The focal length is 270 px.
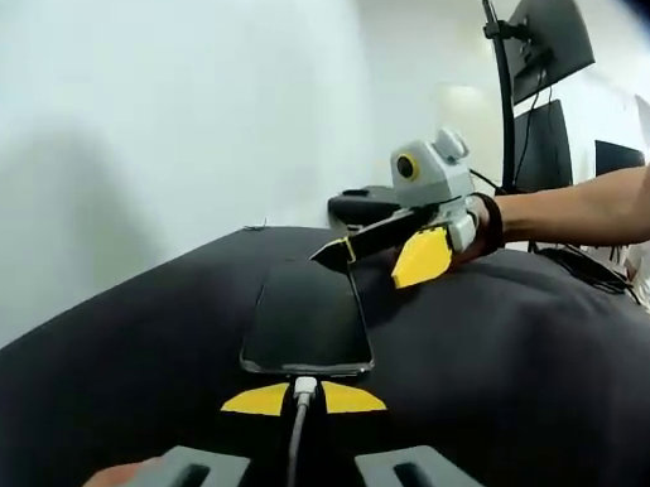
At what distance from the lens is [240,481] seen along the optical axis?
0.138 feet

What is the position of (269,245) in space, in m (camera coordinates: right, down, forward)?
(-0.076, 0.002, 0.360)

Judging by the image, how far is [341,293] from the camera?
0.213 meters

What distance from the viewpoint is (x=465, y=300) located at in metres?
0.214

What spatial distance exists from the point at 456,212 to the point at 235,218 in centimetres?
37.0

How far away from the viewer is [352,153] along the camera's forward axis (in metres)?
1.231

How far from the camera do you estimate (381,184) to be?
185.2 cm

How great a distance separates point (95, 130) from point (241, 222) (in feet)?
1.044

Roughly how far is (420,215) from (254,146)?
0.365 meters

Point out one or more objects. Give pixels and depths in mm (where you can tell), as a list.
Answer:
- black glossy smartphone (306, 317): 176 mm
- pale wall (133, 114): 226 mm
- white charging cable (298, 435)

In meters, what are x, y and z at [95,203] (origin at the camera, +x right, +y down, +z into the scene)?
(-0.235, -0.048, 0.199)

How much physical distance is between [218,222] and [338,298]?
0.290 meters

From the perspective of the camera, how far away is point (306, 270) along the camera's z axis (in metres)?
0.256

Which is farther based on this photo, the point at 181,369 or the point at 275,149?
the point at 275,149

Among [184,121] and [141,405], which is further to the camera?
[184,121]

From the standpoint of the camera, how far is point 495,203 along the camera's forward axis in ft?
0.826

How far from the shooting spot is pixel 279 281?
0.230 m

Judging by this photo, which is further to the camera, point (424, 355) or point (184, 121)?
point (184, 121)
